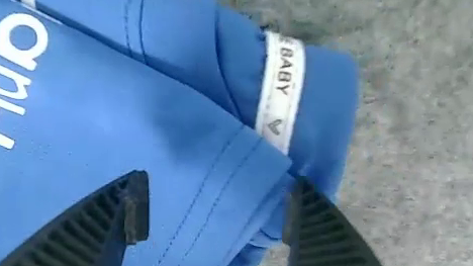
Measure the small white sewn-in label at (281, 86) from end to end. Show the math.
Actual size ≈ 3.0 cm
Opposite edges: (274, 144), (287, 38)
Size in pixels = sqrt((287 - 274)^2 + (144 - 38)^2) = 107 px
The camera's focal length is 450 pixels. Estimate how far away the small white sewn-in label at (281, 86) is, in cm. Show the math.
Distance = focal length * actual size / size in pixels = 450 * 3.0 / 107 = 12.6 cm
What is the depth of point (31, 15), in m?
0.122
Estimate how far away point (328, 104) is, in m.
0.131
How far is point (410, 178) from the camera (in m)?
0.166
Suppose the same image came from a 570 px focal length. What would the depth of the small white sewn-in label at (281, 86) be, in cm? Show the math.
Distance = focal length * actual size / size in pixels = 570 * 3.0 / 107 = 16.0 cm
